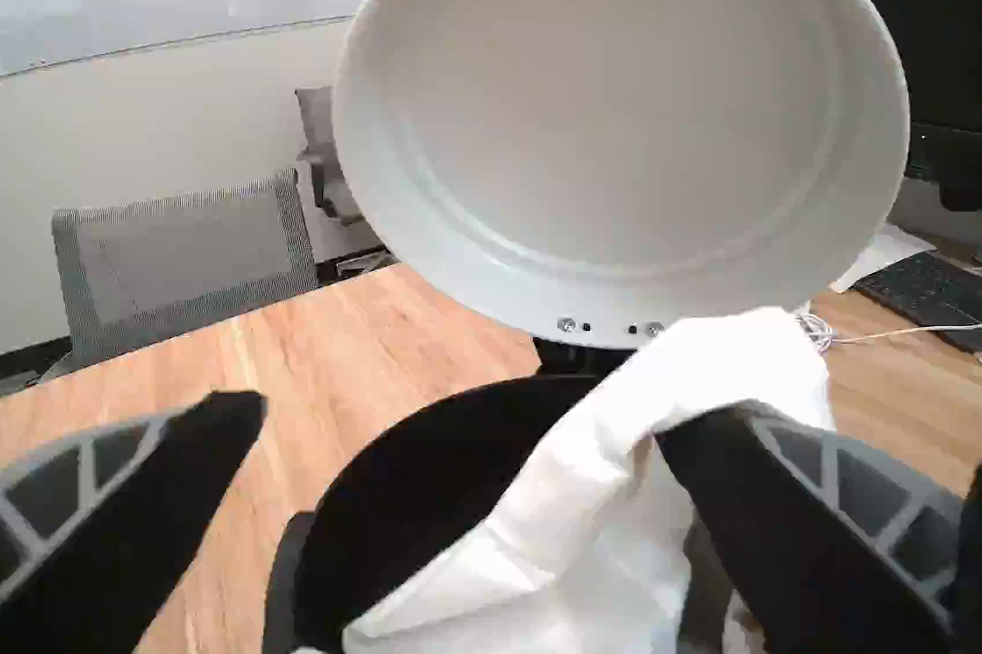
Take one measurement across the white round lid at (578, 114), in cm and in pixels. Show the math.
True size ≈ 16.4 cm
Edge pixels: (345, 175), (889, 35)
Size in the image = √((889 - 345)² + (175 - 35)²) = 562 px
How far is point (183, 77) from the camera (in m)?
2.242
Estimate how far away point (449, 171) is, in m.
0.224
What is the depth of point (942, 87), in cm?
64.8
